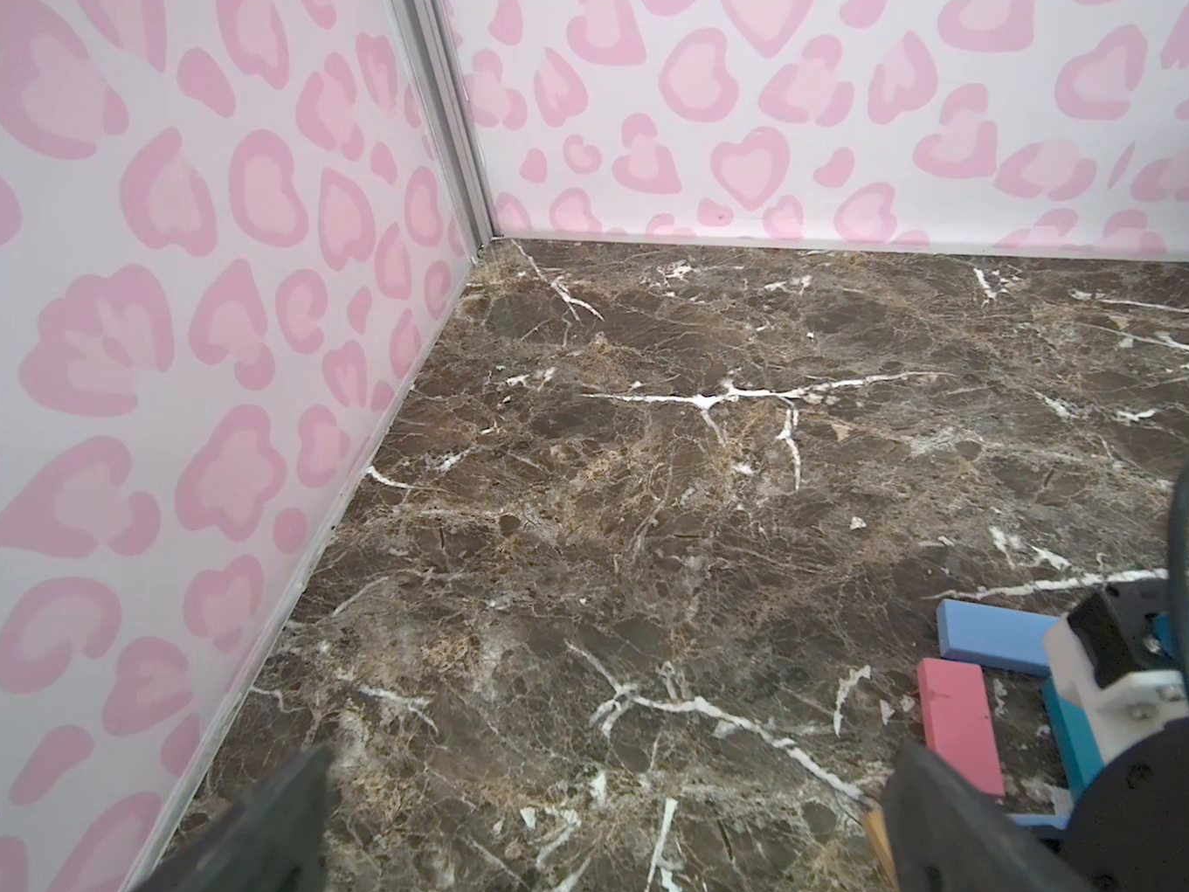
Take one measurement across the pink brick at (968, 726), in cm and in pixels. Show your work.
True size ≈ 3.4 cm
Opposite edges: (926, 734), (991, 722)
Size in the image = √((991 − 926)² + (734 − 722)²) = 66 px
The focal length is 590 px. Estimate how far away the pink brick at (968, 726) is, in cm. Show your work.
Depth = focal length × true size ÷ size in the image = 590 × 3.4 ÷ 66 = 30.4 cm
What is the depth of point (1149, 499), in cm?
37.6
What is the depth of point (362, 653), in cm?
37.8
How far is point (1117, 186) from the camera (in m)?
0.51
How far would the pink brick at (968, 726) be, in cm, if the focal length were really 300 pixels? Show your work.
Depth = focal length × true size ÷ size in the image = 300 × 3.4 ÷ 66 = 15.5 cm
